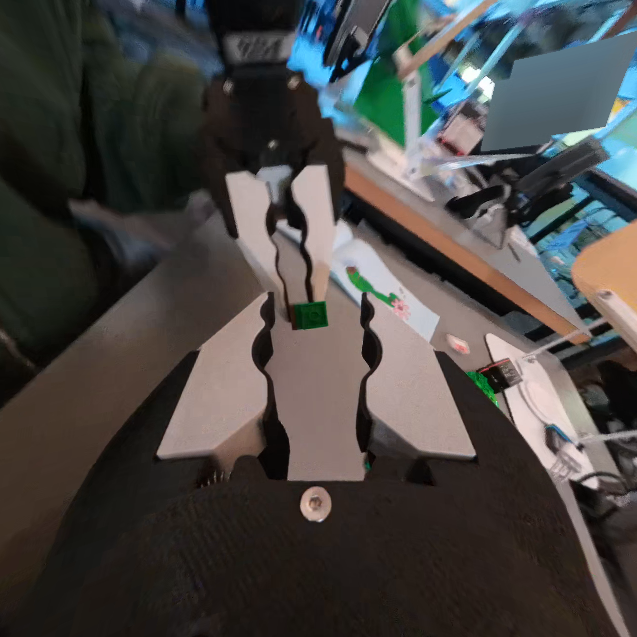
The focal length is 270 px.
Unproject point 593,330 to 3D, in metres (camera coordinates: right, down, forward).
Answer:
(1.582, 0.068, 1.540)

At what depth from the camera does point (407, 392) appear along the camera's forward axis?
0.254ft

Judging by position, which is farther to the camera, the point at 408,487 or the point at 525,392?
the point at 525,392

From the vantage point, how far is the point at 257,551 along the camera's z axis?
4.4 centimetres

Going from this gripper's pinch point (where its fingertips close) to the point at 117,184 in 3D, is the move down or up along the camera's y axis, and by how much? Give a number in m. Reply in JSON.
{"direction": "up", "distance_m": 0.101}

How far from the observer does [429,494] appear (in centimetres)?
5.1

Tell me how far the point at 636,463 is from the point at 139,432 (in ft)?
2.186

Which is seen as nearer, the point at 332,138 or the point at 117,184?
the point at 332,138

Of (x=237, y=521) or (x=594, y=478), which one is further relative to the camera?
(x=594, y=478)

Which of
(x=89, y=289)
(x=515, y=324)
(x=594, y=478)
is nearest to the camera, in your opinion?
(x=89, y=289)

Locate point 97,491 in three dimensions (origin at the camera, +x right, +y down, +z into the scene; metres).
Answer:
(-0.046, 0.036, 0.056)

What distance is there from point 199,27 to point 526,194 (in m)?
3.836

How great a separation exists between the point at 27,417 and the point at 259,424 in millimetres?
173

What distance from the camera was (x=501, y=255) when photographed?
1.905 ft

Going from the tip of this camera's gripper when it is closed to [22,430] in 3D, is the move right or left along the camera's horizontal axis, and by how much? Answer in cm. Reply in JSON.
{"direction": "left", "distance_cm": 16.4}

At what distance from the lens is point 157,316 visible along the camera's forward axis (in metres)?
0.221

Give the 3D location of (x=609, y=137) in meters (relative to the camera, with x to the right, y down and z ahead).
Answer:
(4.925, -3.062, 4.521)

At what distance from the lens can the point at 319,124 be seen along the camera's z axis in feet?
0.569

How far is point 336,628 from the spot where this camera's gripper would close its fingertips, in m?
0.129

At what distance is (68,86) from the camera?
16.7 cm

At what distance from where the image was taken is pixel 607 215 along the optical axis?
7.948ft

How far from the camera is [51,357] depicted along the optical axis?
18.2 centimetres

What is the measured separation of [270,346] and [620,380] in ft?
7.927

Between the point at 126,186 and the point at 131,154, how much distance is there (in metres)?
0.029

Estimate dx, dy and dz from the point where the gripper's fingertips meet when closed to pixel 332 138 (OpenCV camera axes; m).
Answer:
(0.010, -0.107, 0.025)

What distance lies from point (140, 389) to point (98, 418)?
0.087ft

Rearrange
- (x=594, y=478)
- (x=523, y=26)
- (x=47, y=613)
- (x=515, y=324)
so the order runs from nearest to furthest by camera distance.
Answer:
1. (x=47, y=613)
2. (x=594, y=478)
3. (x=515, y=324)
4. (x=523, y=26)
